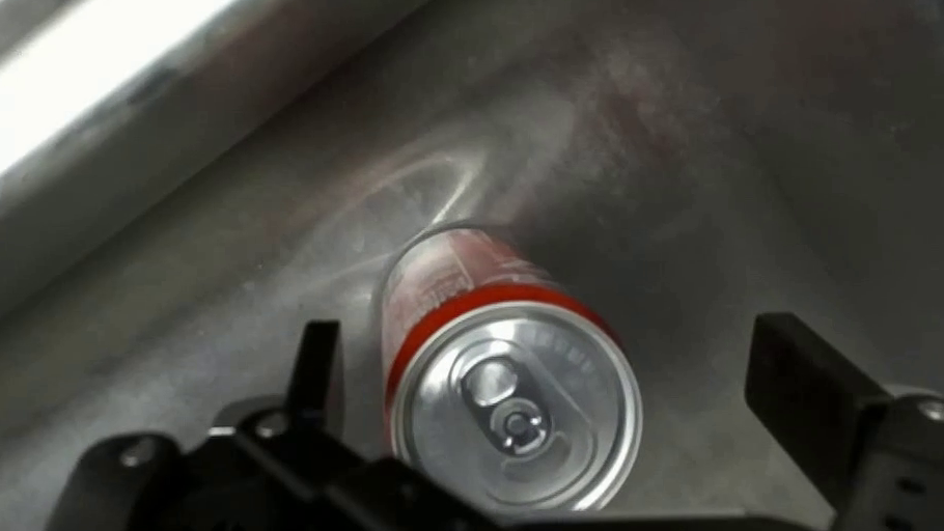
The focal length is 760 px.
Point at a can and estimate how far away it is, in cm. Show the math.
Pixel: (514, 394)
Edges: (385, 374), (628, 363)
Size in the image = √((628 − 385)² + (374 − 363)²) = 243 px
Real size ≈ 5.3 cm
Depth = focal length × real size / size in the image = 760 × 5.3 / 243 = 16.6 cm
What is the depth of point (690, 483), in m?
0.279
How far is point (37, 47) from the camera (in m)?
0.126
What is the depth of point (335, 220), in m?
0.255
